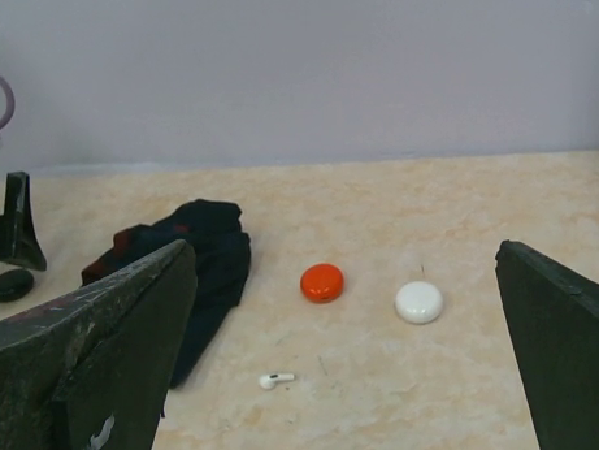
To be level with the white earbud at <268, 381>, the gripper must still advance 8.1cm.
Relative to the jaws, the side-to-side position of the white earbud at <268, 381> is 8.4cm left.
